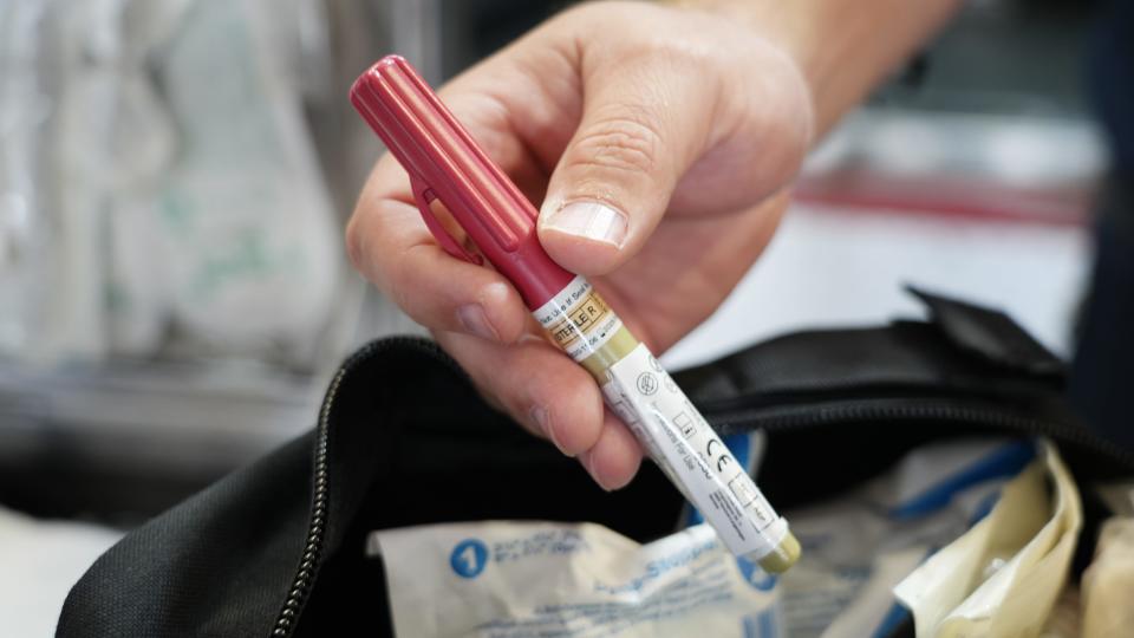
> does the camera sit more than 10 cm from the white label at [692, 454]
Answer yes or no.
Yes.
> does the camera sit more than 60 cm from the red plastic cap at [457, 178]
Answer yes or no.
No.
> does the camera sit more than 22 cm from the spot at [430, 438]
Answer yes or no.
Yes.
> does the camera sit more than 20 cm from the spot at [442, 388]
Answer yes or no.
Yes.
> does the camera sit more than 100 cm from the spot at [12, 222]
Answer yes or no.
No.
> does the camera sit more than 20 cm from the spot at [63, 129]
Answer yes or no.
Yes.
